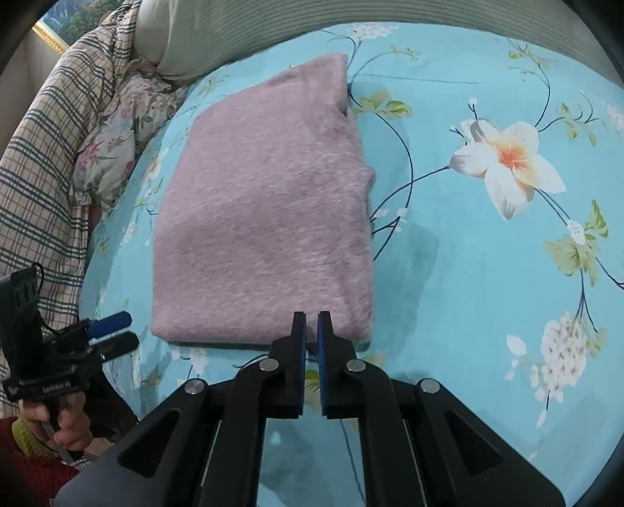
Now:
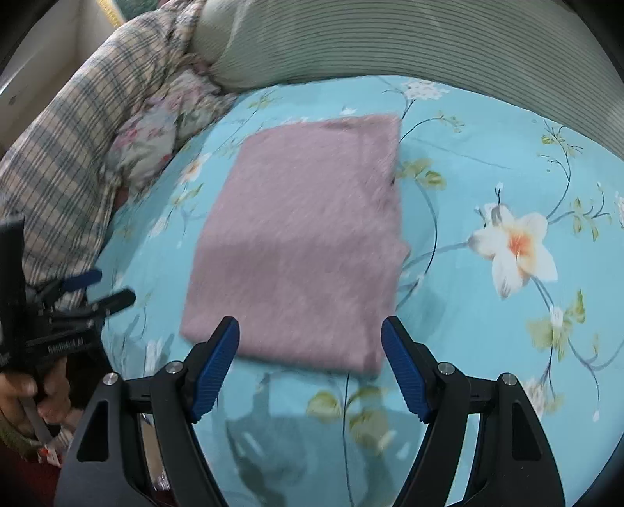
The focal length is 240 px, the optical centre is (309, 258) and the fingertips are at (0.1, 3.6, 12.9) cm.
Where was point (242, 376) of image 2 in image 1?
[218, 365]
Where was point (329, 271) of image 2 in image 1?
[284, 223]
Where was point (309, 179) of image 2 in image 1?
[253, 135]
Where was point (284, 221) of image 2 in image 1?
[230, 183]
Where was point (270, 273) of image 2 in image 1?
[222, 243]
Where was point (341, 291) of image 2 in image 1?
[301, 243]
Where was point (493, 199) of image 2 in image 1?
[469, 115]
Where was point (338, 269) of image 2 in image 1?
[294, 218]
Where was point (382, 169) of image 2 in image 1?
[328, 100]
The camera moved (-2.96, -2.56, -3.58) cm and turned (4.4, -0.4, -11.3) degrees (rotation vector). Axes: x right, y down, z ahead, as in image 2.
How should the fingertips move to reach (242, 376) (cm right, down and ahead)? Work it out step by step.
Match in image 1: (218, 365)
Lens distortion: too large to triangulate
Depth by eye ≈ 21.9 cm
Right of the camera ≈ -6.9 cm
Down from the camera ≈ 12.2 cm
Offset = (right, down, depth) - fingertips = (-6.9, 12.2, 21.9) - (0.1, 3.6, 12.9) = (-7.0, 8.6, 9.0) cm
Between the fingers? no
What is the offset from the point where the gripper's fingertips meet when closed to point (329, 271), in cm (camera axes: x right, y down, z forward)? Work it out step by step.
Match in image 1: (284, 223)
Lens distortion: small
Without the rotation = (284, 223) rotated by (-4.4, 0.4, 11.3) degrees = (291, 238)
Shift in x = 291 - 329 = -38 px
Pixels from centre = 291 - 309 = -18 px
Depth = (focal length × move right - pixels from centre × move ahead) / shift = (240 × (-2.96) - (-18) × (-3.58)) / (-38) = (-710.4 - 64.44) / (-38) = -774.84 / (-38) = 20.4 cm
Right of the camera = (x - centre x) × depth / focal length = (329 - 309) × 20.4 / 240 = 1.7 cm
Down from the camera = (y - centre y) × depth / focal length = (271 - 258) × 20.4 / 240 = 1.1 cm
Offset = (right, down, depth) - fingertips = (1.7, 1.1, 20.4) - (0.1, 3.6, 12.9) = (1.6, -2.5, 7.5) cm
Between the fingers? no
